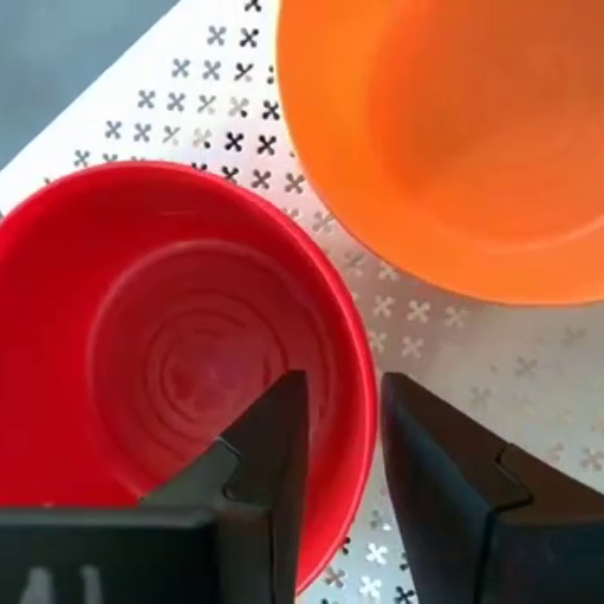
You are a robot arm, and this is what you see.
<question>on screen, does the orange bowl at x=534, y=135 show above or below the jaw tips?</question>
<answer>above</answer>
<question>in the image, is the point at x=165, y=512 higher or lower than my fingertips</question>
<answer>lower</answer>
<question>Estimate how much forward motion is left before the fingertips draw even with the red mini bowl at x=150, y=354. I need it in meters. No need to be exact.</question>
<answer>0.04 m</answer>
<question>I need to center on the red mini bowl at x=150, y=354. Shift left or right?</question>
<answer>left</answer>
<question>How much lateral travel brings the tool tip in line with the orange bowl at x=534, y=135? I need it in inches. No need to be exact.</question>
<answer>right: 2 in</answer>
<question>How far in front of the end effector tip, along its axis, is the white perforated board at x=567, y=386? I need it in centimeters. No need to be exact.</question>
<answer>4 cm</answer>
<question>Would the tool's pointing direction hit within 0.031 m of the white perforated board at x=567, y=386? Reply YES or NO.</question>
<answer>NO</answer>
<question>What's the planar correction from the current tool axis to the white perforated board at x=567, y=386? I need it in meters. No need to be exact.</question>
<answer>right: 0.07 m / down: 0.02 m</answer>
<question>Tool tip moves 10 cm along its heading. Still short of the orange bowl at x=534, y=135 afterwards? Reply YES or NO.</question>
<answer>NO</answer>
